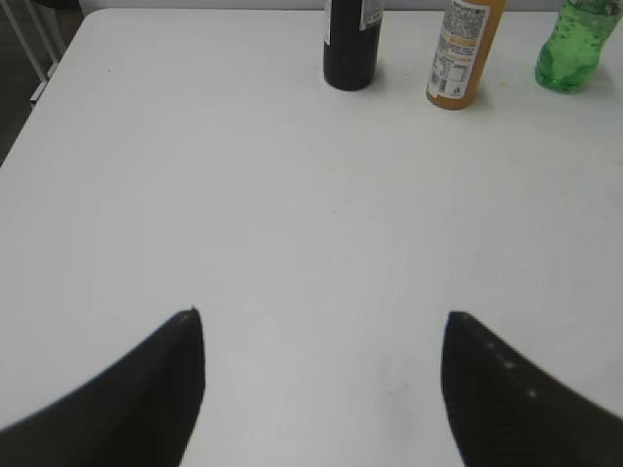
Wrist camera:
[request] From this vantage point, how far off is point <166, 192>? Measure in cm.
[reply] 44.6 centimeters.
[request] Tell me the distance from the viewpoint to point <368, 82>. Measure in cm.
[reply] 55.5 centimeters.
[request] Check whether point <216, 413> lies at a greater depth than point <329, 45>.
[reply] No.
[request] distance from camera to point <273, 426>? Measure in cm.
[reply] 31.7 centimeters.
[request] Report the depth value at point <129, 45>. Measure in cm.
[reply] 59.9 centimeters.
